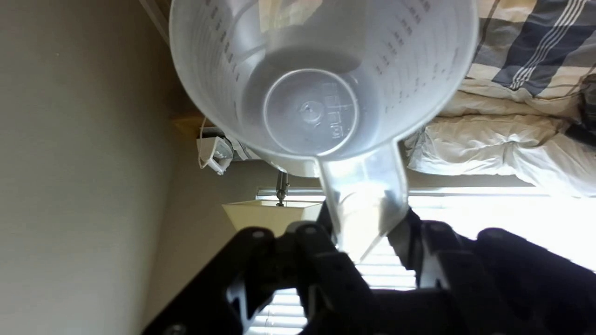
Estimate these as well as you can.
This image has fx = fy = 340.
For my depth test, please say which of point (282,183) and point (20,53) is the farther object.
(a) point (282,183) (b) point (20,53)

(a)

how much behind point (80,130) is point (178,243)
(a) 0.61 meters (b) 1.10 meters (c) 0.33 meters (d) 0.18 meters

(a)

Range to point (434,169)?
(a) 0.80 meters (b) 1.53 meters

(b)

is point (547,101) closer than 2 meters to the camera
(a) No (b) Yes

(b)

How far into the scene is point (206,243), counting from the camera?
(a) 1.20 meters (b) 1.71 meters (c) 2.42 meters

(b)

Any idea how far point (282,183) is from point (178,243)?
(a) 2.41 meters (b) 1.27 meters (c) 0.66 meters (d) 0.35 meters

(c)

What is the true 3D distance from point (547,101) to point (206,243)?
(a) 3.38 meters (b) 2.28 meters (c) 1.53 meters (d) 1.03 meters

(c)

